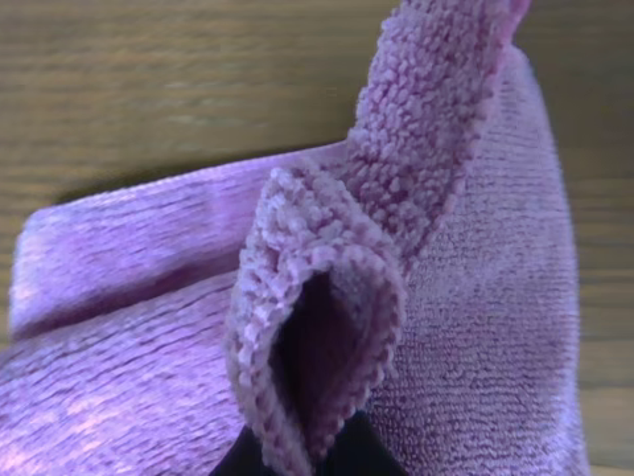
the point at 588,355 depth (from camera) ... 15.3 centimeters.
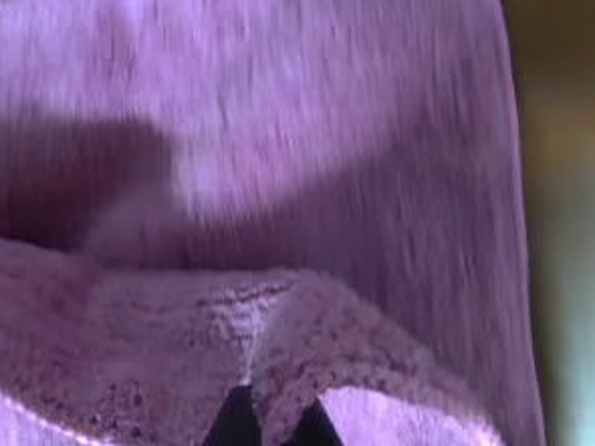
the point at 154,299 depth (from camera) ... 15.4 centimeters.
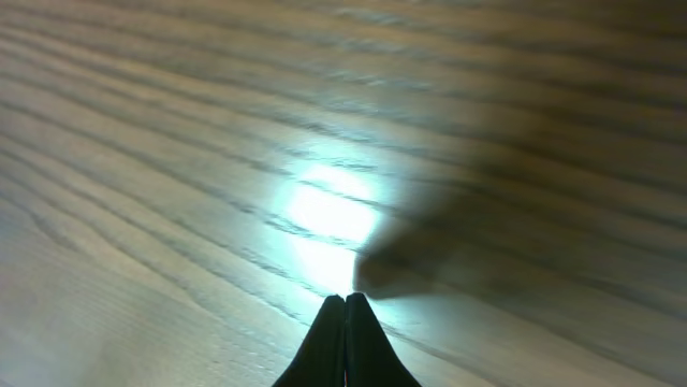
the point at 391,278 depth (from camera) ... 9.6 centimeters.
